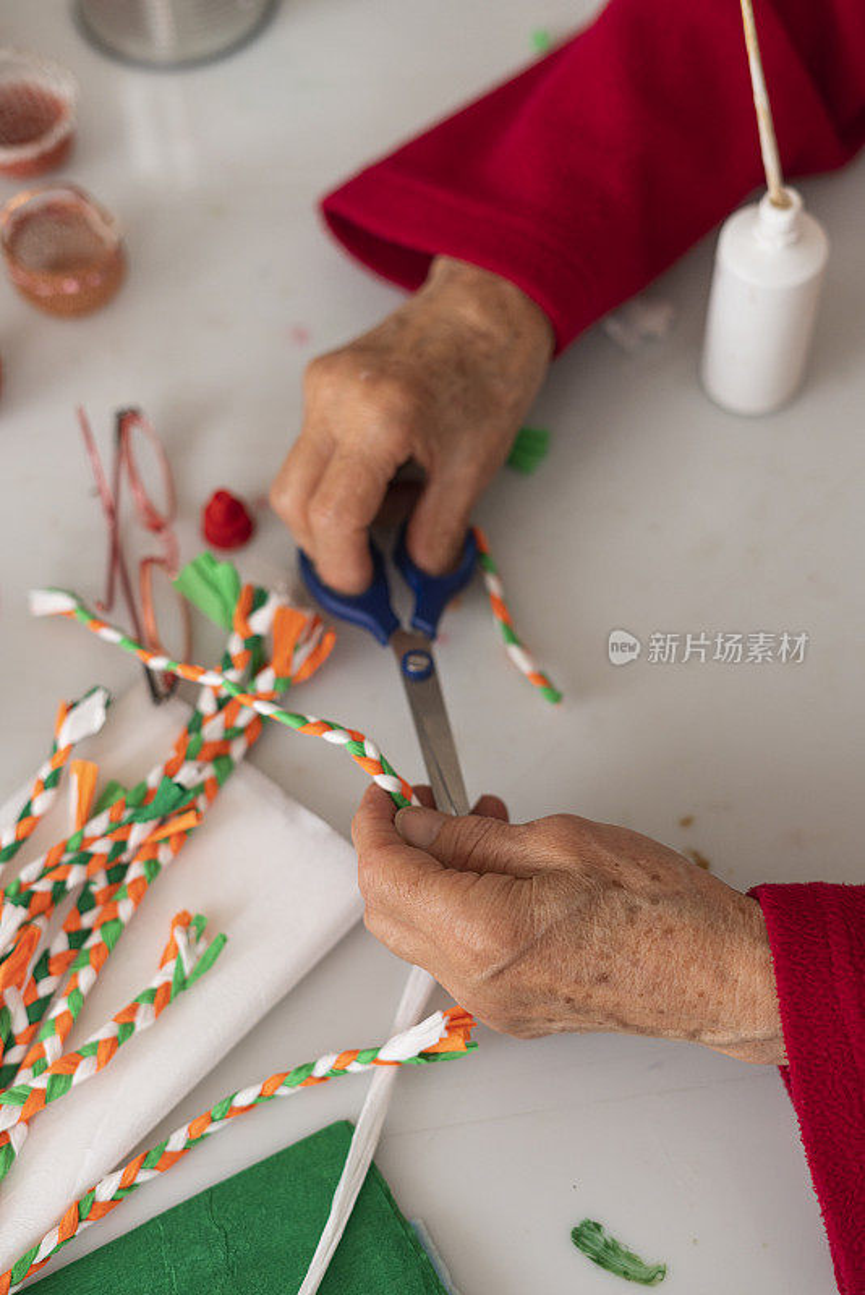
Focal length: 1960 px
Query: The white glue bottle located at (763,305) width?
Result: 3.9 centimetres
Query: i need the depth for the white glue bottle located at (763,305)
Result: 71.0 centimetres
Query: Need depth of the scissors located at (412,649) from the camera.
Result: 70.5 centimetres
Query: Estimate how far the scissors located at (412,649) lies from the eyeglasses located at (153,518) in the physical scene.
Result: 12.1 centimetres
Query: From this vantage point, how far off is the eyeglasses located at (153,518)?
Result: 75.1 centimetres
